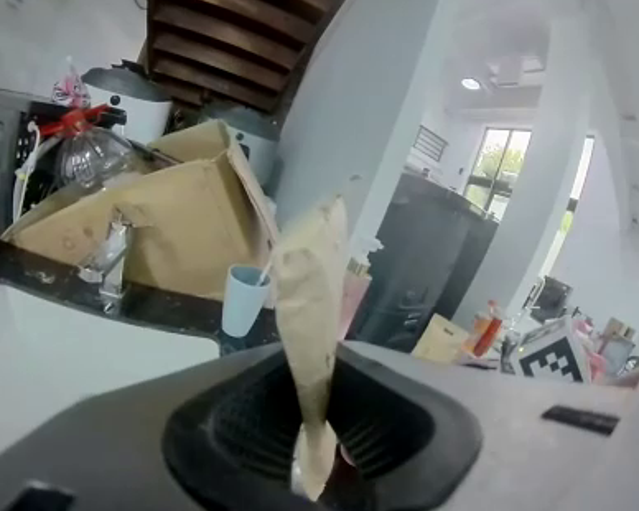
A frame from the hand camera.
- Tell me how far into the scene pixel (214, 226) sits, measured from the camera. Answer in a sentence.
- Measured from the camera, pixel (214, 226) is 0.446 m away.
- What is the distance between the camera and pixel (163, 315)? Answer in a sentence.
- Pixel (163, 315) has a depth from the camera of 0.426 m.
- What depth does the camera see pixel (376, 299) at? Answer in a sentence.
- Pixel (376, 299) has a depth from the camera of 1.109 m.
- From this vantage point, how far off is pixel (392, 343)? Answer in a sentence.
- Relative to the camera, pixel (392, 343) sits at a depth of 1.232 m.
